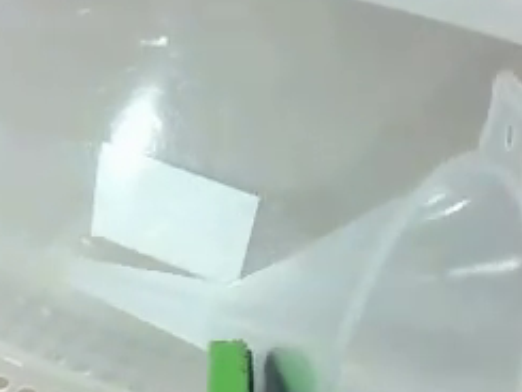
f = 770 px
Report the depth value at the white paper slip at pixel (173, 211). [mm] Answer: 232mm
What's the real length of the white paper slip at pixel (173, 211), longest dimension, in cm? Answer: 5cm
